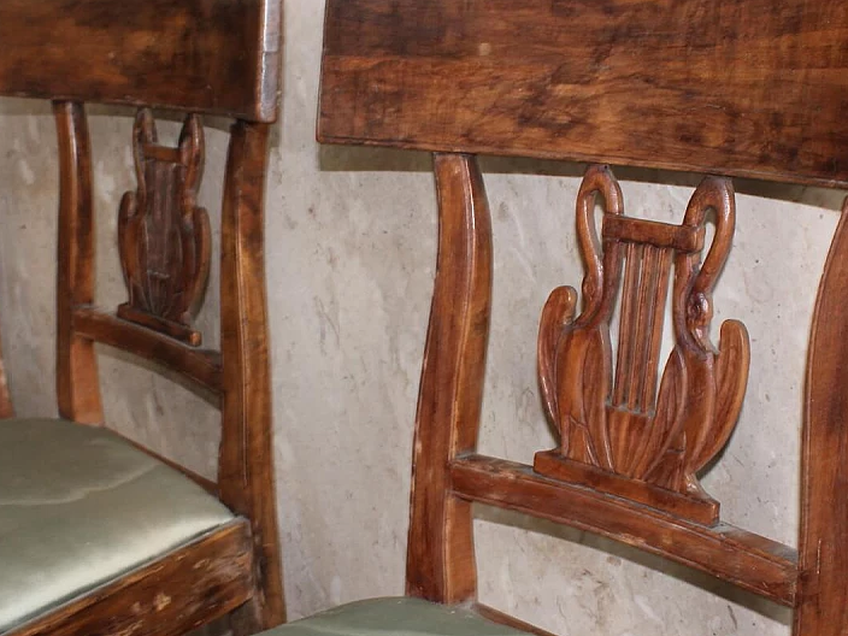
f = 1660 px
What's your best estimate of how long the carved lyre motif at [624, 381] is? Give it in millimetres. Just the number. 192
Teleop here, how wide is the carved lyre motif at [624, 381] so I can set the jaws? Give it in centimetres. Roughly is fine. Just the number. 12
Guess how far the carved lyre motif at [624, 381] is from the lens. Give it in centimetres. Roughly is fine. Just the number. 97
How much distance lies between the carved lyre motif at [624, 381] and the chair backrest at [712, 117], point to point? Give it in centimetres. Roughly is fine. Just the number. 17
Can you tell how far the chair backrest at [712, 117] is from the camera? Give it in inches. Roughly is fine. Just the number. 35
